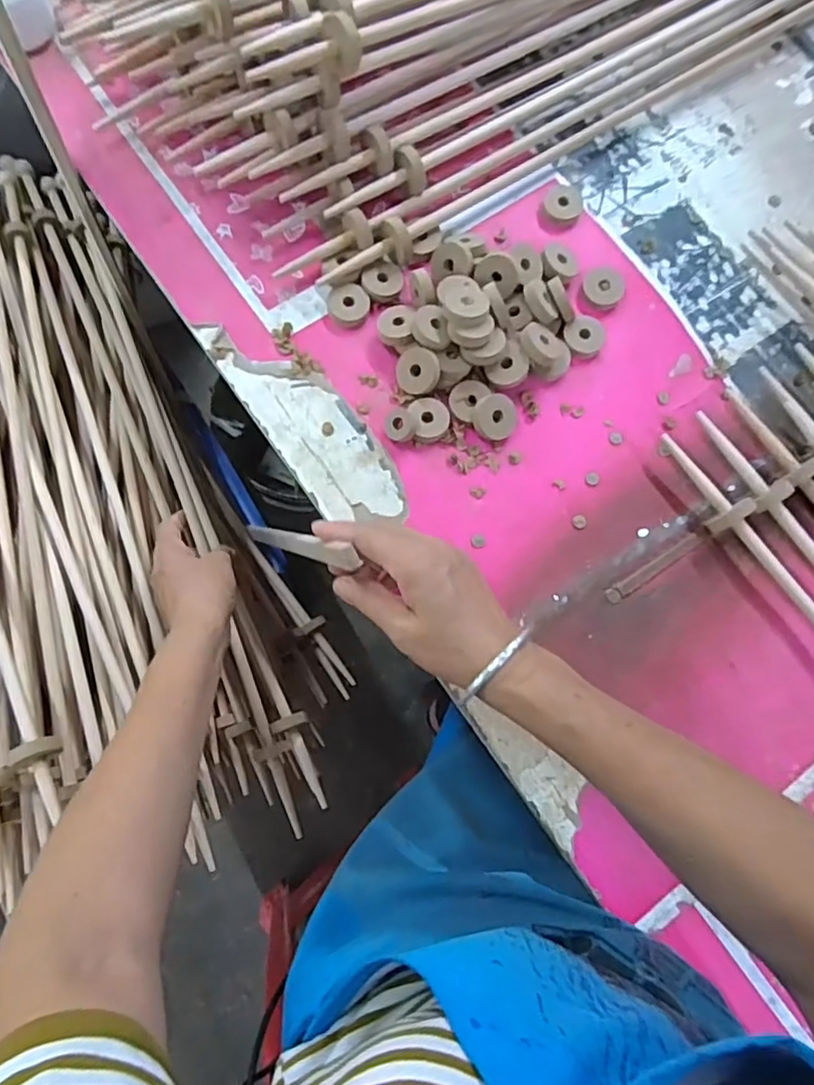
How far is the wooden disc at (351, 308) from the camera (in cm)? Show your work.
Edge pixels: (348, 282), (348, 328)
Real size ≈ 3.8 cm
Size in the image = 328 − 282 = 46 px
Focal length ≈ 590 px
Distance from the camera = focal length × real size / size in the image = 590 × 3.8 / 46 = 48.7 cm
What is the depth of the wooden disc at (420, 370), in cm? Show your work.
Edge pixels: (418, 345), (418, 396)
Real size ≈ 4.1 cm
Size in the image = 396 − 345 = 51 px
Distance from the camera = focal length × real size / size in the image = 590 × 4.1 / 51 = 47.4 cm
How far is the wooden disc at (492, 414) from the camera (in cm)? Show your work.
Edge pixels: (495, 392), (495, 442)
Real size ≈ 4.0 cm
Size in the image = 442 − 392 = 50 px
Distance from the camera = focal length × real size / size in the image = 590 × 4.0 / 50 = 47.2 cm
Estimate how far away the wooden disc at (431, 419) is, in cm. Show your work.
Edge pixels: (427, 397), (427, 442)
Real size ≈ 3.7 cm
Size in the image = 442 − 397 = 45 px
Distance from the camera = focal length × real size / size in the image = 590 × 3.7 / 45 = 48.5 cm
